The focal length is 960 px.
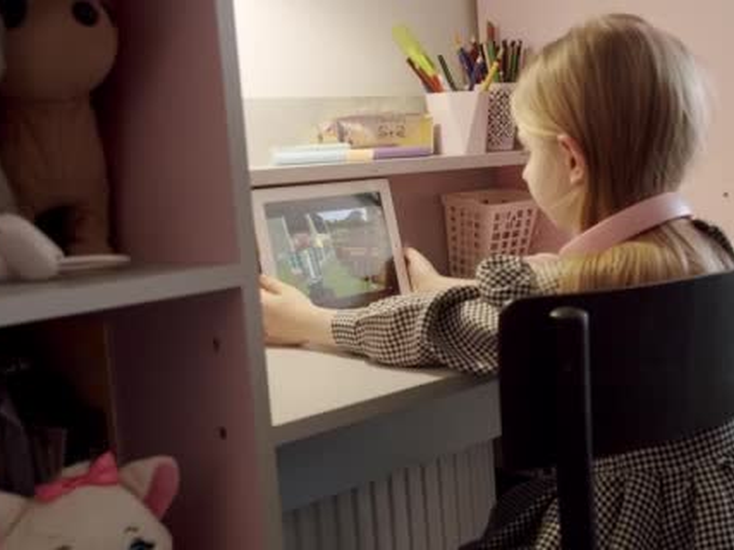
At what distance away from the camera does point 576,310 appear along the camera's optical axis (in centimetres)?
64

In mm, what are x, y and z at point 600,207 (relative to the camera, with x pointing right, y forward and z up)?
(243, 990, 71)

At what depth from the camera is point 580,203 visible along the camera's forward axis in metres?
1.01

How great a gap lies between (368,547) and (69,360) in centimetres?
60

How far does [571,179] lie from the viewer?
102 cm

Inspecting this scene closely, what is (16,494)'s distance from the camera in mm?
694

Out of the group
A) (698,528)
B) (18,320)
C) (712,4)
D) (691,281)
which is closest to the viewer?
(18,320)

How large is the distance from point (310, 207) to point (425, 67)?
0.28 m

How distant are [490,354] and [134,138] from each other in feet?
1.27

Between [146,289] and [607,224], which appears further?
[607,224]

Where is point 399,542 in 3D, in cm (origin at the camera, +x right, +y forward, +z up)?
(5, 136, -38)

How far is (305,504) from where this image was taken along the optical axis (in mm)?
1194

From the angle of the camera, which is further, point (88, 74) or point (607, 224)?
point (607, 224)

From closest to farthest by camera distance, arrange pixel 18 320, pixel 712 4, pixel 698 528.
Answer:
pixel 18 320 < pixel 698 528 < pixel 712 4

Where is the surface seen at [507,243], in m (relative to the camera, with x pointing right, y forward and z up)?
(0.21, 1.42, 0.05)

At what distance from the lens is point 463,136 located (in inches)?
53.3

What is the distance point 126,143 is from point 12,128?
92mm

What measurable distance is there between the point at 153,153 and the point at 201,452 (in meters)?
0.25

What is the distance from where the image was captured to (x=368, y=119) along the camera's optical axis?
131cm

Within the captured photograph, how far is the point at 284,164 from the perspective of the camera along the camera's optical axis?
121 cm

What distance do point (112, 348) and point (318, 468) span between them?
1.24ft

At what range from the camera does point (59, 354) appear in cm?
87

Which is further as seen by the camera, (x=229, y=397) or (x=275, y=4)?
(x=275, y=4)
